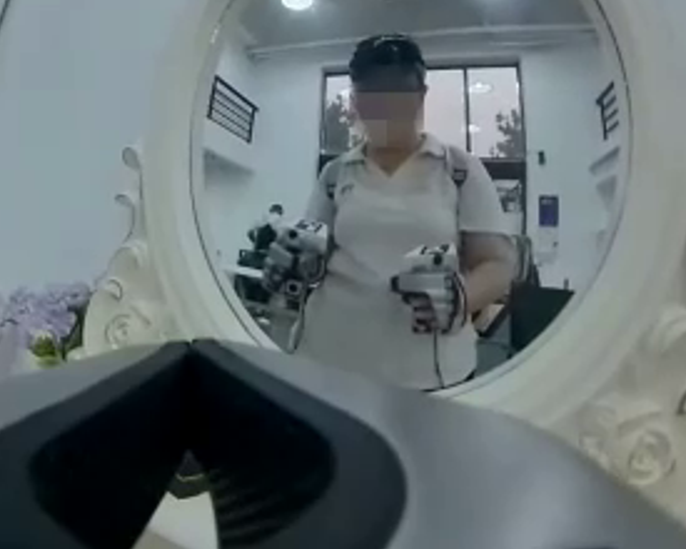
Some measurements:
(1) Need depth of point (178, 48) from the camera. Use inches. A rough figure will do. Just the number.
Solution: 15
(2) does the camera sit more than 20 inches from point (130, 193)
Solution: Nope.
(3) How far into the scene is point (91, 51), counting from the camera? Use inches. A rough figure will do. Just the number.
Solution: 19
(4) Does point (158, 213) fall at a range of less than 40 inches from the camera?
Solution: Yep.
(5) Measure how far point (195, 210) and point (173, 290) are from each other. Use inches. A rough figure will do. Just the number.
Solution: 4
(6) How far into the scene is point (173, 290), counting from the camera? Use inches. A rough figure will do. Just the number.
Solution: 15
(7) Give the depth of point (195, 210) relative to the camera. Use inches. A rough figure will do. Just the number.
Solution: 16
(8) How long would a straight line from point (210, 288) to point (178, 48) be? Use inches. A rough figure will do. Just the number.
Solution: 12
